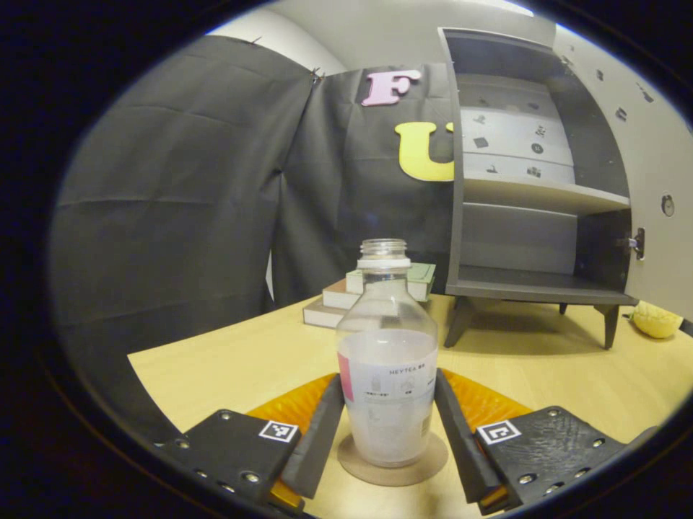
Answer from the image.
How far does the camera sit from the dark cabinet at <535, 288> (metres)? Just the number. 0.288
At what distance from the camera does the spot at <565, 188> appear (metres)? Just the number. 0.234
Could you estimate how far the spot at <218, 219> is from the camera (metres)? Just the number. 0.780
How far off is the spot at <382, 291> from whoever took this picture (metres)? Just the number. 0.119
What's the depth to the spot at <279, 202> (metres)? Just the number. 1.017
